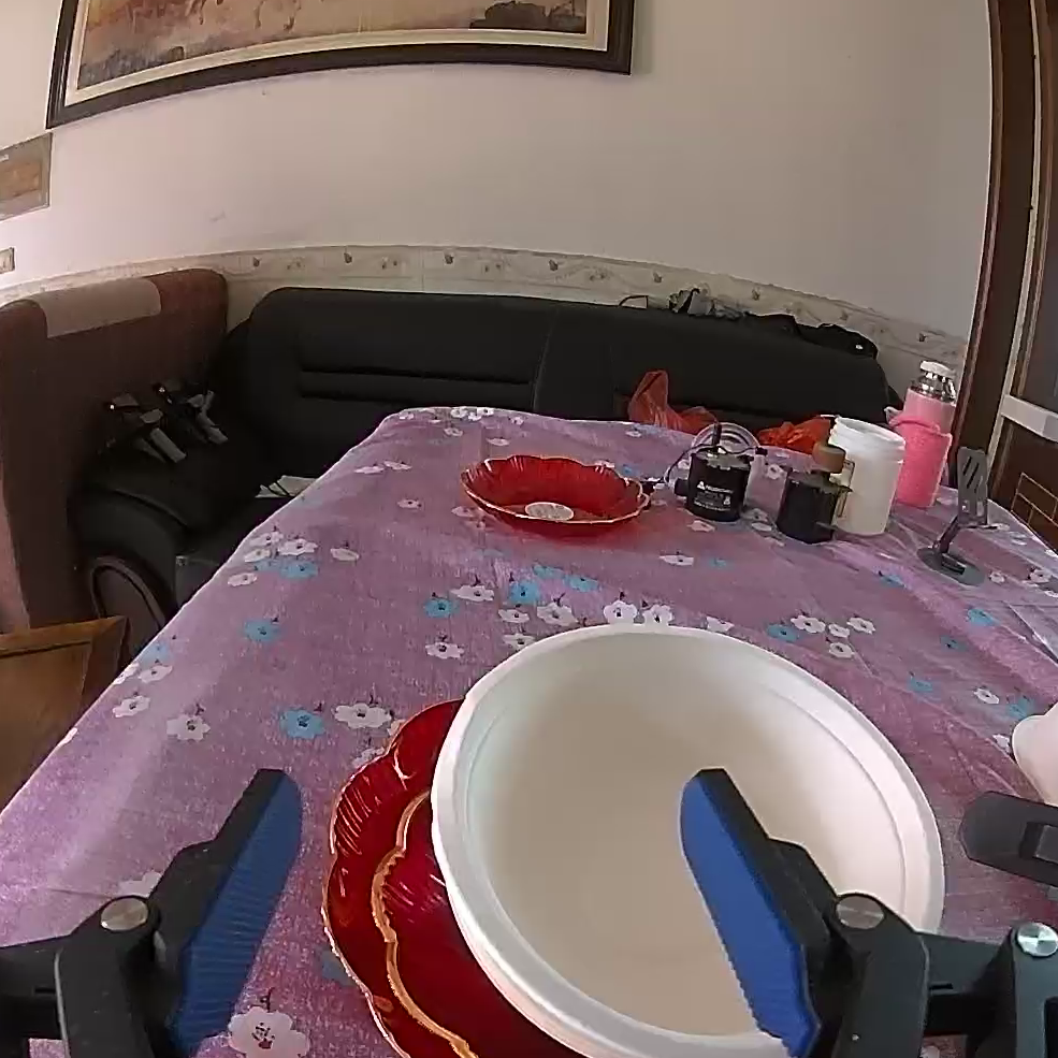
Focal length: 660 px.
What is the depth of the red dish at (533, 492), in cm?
57.4
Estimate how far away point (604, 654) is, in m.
0.202
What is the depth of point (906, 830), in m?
0.164
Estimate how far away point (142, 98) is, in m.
1.420
